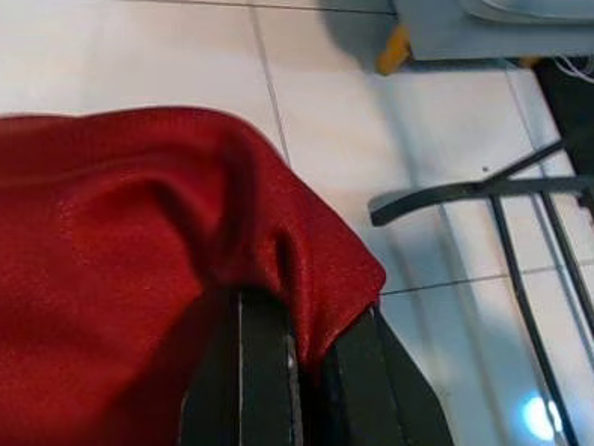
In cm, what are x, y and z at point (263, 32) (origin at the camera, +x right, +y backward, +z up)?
(-6.0, -104.8, 33.4)

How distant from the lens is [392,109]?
110.8 centimetres

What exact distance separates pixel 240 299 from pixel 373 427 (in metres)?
0.024

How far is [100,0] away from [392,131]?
1.781ft

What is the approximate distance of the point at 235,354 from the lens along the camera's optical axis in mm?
77

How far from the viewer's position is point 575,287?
1127mm

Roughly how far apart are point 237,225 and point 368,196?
0.937m

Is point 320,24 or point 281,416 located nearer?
point 281,416

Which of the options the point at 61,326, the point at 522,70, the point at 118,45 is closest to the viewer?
the point at 61,326

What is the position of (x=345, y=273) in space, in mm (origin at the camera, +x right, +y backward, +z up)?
(7, -89, -7)

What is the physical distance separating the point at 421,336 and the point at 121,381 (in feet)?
3.001

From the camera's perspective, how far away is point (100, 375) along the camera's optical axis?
0.304 feet

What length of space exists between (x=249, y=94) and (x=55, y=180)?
0.923 m

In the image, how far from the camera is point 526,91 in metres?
1.268

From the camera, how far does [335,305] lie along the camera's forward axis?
0.084 metres

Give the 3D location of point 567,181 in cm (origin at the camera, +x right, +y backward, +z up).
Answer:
(44.0, -103.8, 7.0)

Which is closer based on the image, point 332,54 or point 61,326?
point 61,326

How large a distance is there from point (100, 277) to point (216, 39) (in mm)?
968

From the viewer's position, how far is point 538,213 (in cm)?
115.6

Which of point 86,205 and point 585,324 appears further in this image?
point 585,324

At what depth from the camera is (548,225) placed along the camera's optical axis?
45.43 inches

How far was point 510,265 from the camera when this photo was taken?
1076 millimetres

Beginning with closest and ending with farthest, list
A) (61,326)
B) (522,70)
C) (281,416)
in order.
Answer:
(281,416)
(61,326)
(522,70)
